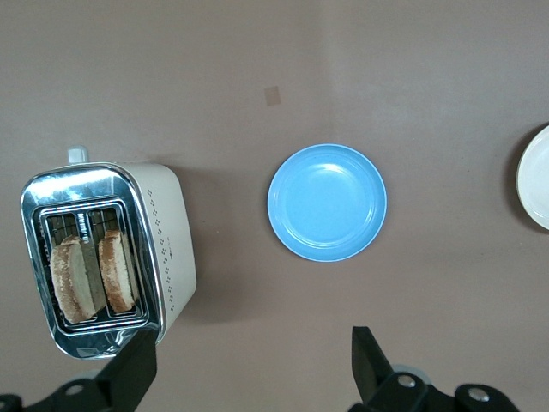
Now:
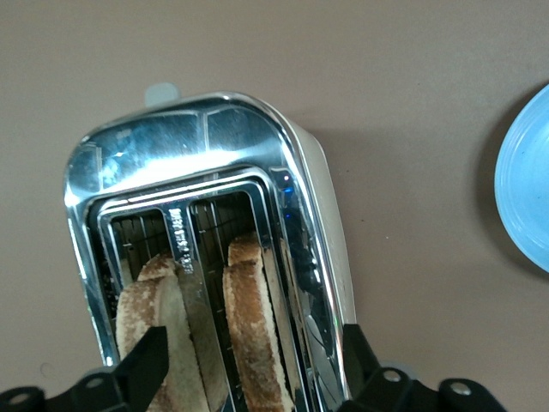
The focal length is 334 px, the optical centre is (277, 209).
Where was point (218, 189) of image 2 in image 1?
[101, 205]
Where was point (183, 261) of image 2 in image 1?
[83, 237]
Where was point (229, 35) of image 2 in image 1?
[126, 103]
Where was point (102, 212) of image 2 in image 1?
[42, 213]
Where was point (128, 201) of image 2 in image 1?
[56, 208]
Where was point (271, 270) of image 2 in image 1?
[126, 243]
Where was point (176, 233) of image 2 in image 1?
[80, 224]
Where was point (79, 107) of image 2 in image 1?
[16, 136]
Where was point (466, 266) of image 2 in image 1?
[260, 249]
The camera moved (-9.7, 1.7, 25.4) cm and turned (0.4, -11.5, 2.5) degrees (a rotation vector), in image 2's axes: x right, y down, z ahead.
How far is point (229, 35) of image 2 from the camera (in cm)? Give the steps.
Match in image 1: (126, 103)
Lens distortion: small
Corrected for the turn = (126, 103) rotated by (-0.4, 11.5, -2.5) degrees = (197, 117)
Shift in y = 117 − 35 = 82 px
Pixels from centre = 117 − 209 = -92 px
Depth = (focal length × move down − pixels from centre × move ahead) ÷ shift = (334 × 1.7 − (-92) × 25.4) ÷ 82 = (567.8 − (-2336.8)) ÷ 82 = 2904.6 ÷ 82 = 35.4 cm
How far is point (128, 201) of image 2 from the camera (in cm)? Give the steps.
Match in image 1: (56, 208)
Lens distortion: small
Corrected for the turn = (56, 208) rotated by (-0.4, 11.5, -2.5) degrees = (142, 218)
Shift in y = 218 − 201 = 17 px
Pixels from centre = 218 − 209 = 9 px
Depth = (focal length × move down − pixels from centre × move ahead) ÷ shift = (334 × 1.7 − 9 × 25.4) ÷ 17 = (567.8 − 228.6) ÷ 17 = 339.2 ÷ 17 = 20.0 cm
